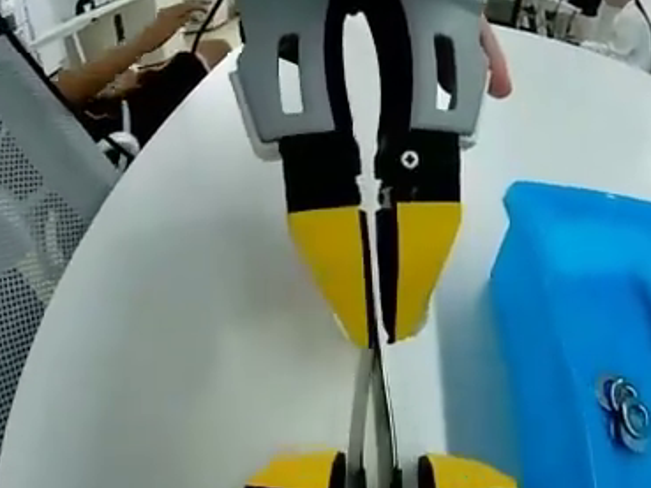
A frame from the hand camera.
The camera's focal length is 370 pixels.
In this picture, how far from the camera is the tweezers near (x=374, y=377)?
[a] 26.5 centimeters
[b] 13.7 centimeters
b
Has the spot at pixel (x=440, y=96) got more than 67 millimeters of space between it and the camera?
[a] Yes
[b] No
a
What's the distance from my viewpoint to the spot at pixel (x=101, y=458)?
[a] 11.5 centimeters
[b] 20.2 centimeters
a
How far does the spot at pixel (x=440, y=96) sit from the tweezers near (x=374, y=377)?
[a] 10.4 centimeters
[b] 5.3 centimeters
a
